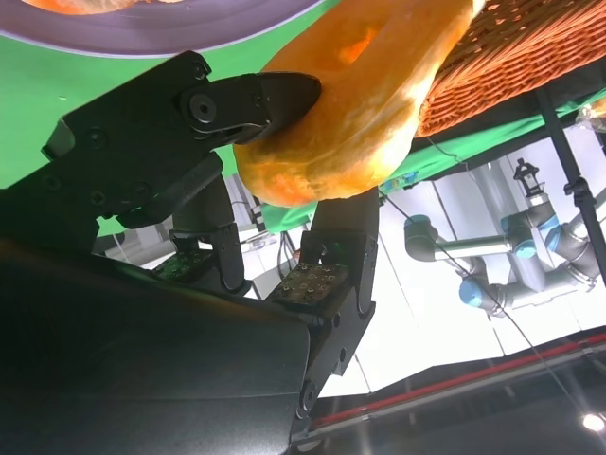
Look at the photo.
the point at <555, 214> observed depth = 1339 mm.
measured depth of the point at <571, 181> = 763 mm.
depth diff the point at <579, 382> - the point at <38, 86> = 3083 mm.
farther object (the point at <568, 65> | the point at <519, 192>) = The point at <519, 192>.
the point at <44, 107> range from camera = 214 mm.
